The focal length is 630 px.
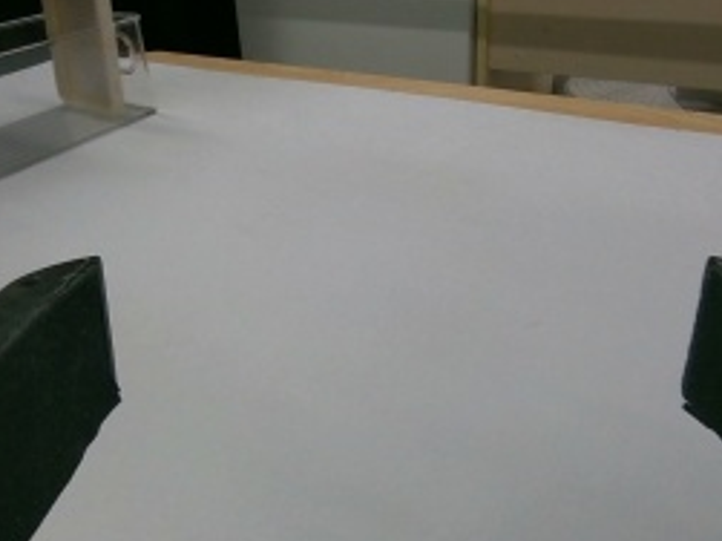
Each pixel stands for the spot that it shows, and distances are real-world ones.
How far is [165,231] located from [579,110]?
31.7 centimetres

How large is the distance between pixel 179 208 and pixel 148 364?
0.13m

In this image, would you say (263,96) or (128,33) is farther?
(263,96)

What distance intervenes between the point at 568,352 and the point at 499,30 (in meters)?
1.42

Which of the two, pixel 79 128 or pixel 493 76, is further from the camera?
pixel 493 76

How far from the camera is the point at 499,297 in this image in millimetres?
258

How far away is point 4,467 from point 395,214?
0.27 meters

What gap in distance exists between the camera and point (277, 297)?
26.7 centimetres

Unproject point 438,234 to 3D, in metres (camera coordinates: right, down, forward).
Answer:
(0.037, -0.018, 0.303)

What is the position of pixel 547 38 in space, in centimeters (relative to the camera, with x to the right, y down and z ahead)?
(43.4, -53.9, 143.9)

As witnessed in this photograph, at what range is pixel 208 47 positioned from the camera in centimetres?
156.1

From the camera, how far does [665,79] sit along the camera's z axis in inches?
53.43

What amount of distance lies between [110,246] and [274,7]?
1620 mm

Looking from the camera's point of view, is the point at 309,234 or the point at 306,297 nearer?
the point at 306,297

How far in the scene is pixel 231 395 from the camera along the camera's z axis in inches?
8.64

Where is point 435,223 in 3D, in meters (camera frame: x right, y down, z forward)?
(0.037, -0.024, 0.312)

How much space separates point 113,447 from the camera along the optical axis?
0.665ft

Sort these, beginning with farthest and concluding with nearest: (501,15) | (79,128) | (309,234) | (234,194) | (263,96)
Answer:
(501,15), (263,96), (79,128), (234,194), (309,234)

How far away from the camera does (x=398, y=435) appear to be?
201 mm

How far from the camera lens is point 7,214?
350 millimetres

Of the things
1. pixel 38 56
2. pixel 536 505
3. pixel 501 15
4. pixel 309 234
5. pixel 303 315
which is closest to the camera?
pixel 536 505

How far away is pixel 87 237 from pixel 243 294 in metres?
0.11

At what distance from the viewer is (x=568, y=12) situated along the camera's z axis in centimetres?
138.6
